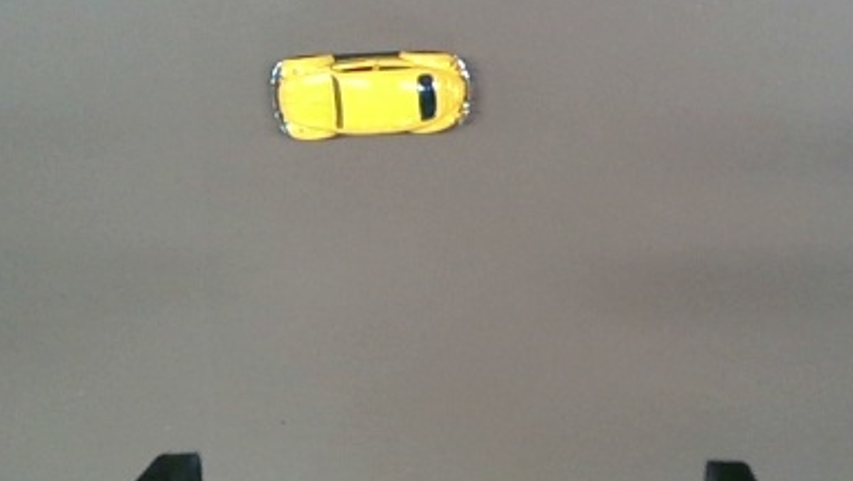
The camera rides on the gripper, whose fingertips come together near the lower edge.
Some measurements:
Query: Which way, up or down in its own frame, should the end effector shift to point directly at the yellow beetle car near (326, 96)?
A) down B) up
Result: B)
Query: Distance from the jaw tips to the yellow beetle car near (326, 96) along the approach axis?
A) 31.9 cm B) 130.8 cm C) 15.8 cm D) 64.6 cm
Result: A)
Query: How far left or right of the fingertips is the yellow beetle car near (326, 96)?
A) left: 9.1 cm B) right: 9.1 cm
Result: A)
